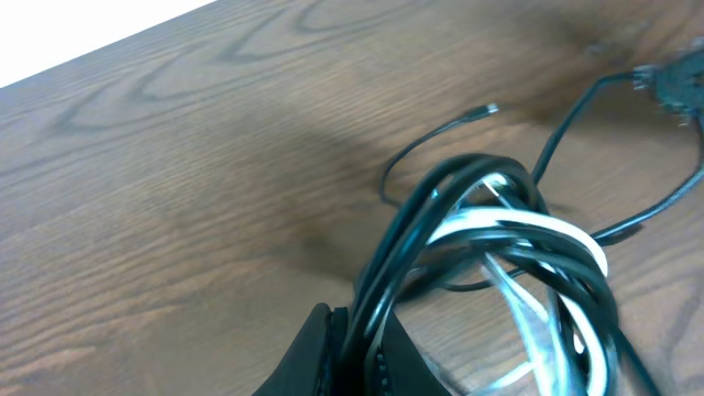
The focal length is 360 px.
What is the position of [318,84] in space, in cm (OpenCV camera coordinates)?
(-3.9, -12.4, 38.8)

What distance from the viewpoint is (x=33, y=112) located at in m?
0.402

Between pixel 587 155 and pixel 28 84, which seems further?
pixel 28 84

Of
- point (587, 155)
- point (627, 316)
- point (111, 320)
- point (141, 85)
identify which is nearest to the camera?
point (627, 316)

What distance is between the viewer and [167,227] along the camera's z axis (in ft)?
1.094

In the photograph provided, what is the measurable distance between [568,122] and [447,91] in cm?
12.1

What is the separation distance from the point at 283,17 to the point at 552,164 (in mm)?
346

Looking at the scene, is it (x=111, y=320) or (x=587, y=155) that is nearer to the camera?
(x=111, y=320)

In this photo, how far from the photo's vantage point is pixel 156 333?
29.5 centimetres

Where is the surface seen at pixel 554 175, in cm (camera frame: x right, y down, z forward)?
(18.4, -2.1, 32.6)

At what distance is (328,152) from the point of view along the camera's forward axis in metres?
0.353

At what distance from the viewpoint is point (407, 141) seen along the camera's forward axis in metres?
0.351

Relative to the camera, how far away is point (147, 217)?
339 millimetres

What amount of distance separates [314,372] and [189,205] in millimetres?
317

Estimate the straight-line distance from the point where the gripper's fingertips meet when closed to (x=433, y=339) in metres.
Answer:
0.209

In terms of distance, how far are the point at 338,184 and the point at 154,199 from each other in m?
0.180

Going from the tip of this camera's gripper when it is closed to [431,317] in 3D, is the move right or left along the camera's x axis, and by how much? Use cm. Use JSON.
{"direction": "right", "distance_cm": 6.3}

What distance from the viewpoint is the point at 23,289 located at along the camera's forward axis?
12.55 inches

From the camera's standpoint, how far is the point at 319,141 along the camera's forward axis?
35.9cm

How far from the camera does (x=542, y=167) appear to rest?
330 mm

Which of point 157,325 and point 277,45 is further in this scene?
point 277,45

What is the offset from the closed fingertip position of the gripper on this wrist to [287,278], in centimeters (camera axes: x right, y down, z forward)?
(-5.6, 3.5, 21.1)

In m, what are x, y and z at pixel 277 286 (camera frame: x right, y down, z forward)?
(-0.065, 0.075, 0.304)

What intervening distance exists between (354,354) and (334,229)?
24.6 centimetres

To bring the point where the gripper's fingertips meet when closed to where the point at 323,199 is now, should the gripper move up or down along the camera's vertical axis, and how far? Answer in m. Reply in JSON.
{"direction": "up", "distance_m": 0.032}

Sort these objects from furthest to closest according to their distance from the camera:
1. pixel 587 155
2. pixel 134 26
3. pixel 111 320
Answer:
pixel 134 26 → pixel 587 155 → pixel 111 320

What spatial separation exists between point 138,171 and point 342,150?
20.9cm
